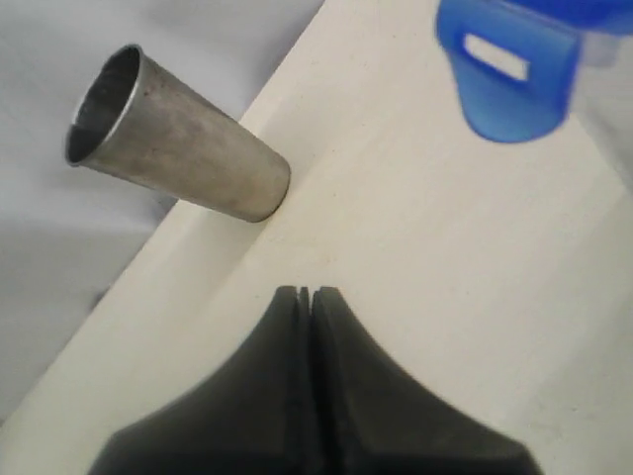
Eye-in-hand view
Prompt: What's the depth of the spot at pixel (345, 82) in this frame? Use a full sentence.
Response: The spot at pixel (345, 82) sits 391 millimeters from the camera.

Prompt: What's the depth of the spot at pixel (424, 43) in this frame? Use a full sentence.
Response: The spot at pixel (424, 43) sits 345 millimeters from the camera.

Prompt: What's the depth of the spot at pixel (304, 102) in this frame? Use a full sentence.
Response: The spot at pixel (304, 102) sits 420 millimeters from the camera.

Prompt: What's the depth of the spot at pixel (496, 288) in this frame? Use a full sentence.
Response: The spot at pixel (496, 288) sits 245 millimeters from the camera.

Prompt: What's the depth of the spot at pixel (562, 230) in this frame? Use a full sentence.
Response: The spot at pixel (562, 230) sits 234 millimeters from the camera.

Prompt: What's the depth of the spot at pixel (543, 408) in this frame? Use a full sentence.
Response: The spot at pixel (543, 408) sits 210 millimeters from the camera.

